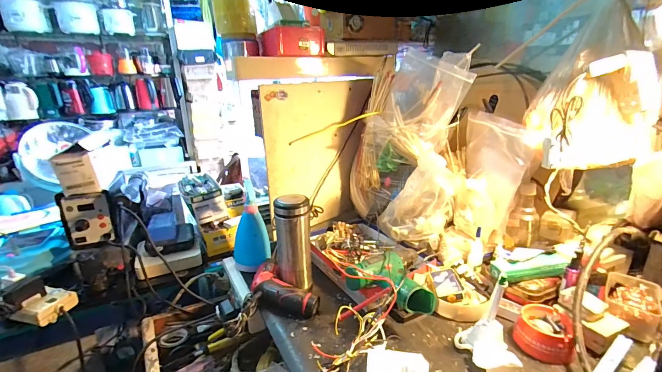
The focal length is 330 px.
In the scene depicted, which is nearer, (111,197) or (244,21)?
(111,197)

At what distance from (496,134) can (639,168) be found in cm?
24.3

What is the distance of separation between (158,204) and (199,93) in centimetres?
210.5

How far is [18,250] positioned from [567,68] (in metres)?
1.221

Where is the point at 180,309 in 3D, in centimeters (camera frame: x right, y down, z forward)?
(-33.4, 27.3, 72.1)

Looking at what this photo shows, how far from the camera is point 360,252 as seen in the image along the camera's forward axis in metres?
0.736

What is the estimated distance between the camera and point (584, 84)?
0.592 meters

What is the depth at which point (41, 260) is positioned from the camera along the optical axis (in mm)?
729

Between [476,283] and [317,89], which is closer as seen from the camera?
[476,283]

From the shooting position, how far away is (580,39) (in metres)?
0.636

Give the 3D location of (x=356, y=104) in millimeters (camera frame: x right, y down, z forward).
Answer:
(75, -241, 962)

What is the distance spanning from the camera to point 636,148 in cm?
58.2

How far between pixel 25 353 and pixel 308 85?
82.7 centimetres

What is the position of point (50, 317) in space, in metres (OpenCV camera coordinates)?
(-0.529, 0.248, 0.614)

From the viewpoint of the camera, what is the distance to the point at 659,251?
1.997ft

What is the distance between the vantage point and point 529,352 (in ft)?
1.723

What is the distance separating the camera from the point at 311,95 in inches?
32.38

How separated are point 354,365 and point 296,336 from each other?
112 millimetres

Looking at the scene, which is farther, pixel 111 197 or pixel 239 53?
pixel 239 53

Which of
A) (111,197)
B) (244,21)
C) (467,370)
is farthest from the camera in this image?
(244,21)

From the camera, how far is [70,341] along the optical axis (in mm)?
674

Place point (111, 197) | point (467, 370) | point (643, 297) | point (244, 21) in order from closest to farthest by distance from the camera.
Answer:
point (467, 370) < point (643, 297) < point (111, 197) < point (244, 21)

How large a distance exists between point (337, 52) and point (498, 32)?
45.9 cm
